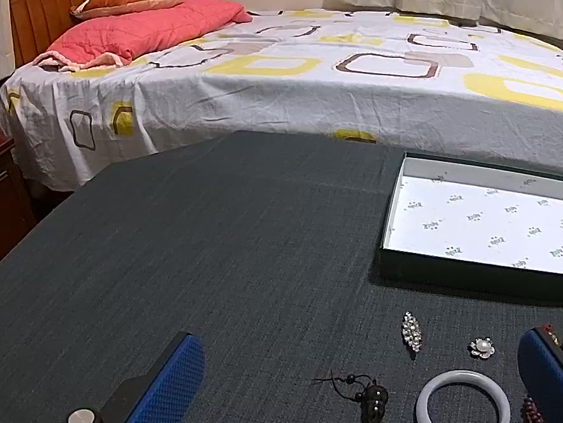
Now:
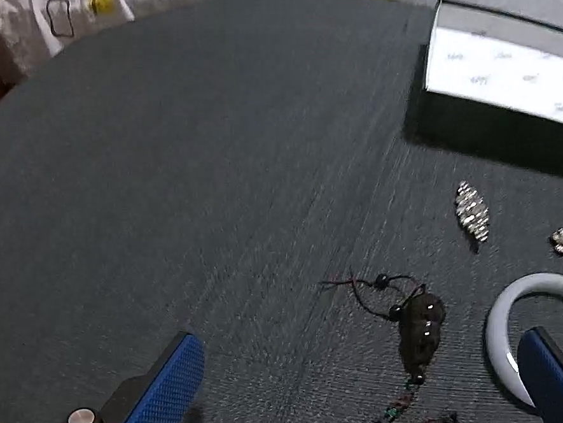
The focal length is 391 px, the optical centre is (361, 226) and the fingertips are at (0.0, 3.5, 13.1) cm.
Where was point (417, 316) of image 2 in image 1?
[371, 398]
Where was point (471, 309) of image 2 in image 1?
[407, 395]
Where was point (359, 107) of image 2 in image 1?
[340, 253]
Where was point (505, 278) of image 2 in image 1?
[432, 374]
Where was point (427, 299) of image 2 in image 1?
[377, 388]
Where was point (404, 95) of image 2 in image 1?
[374, 242]
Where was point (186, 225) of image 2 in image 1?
[223, 340]
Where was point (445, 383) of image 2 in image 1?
out of view
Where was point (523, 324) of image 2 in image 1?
[442, 404]
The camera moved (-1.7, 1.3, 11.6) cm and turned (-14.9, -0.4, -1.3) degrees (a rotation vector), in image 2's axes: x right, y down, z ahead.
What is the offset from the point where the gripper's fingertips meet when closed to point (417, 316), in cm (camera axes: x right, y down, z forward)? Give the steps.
In image 1: (371, 398)
Lens distortion: noticeable, but triangulation still works here
With the camera's turn undone = (371, 398) rotated by (14.9, 0.4, 1.3) degrees = (370, 287)
Shift in x = 370 - 417 = -47 px
Pixels from centre = 370 - 361 = 9 px
Depth = (focal length · move right - pixels from centre · move ahead) / shift = (391 · (-1.7) - 9 · 11.6) / (-47) = (-664.7 - 104.4) / (-47) = -769.1 / (-47) = 16.4 cm
Right of the camera = (x - centre x) · depth / focal length = (417 - 361) · 16.4 / 391 = 2.3 cm
Down from the camera = (y - centre y) · depth / focal length = (316 - 226) · 16.4 / 391 = 3.8 cm
Offset = (right, down, depth) - fingertips = (2.3, 3.8, 16.4) - (0.0, 3.5, 13.1) = (2.3, 0.3, 3.3) cm
Between the fingers? no
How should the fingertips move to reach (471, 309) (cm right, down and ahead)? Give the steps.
In image 1: (407, 395)
Lens distortion: noticeable, but triangulation still works here
With the camera's turn undone = (407, 395) rotated by (14.9, 0.4, 1.3) degrees = (404, 285)
Shift in x = 404 - 471 = -67 px
Pixels from centre = 404 - 361 = 43 px
Depth = (focal length · move right - pixels from centre · move ahead) / shift = (391 · (-1.7) - 43 · 11.6) / (-67) = (-664.7 - 498.8) / (-67) = -1163.5 / (-67) = 17.4 cm
Right of the camera ≈ 5.1 cm
Down from the camera ≈ 3.9 cm
Offset = (right, down, depth) - fingertips = (5.1, 3.9, 17.4) - (0.0, 3.5, 13.1) = (5.1, 0.4, 4.3) cm
Between the fingers? no
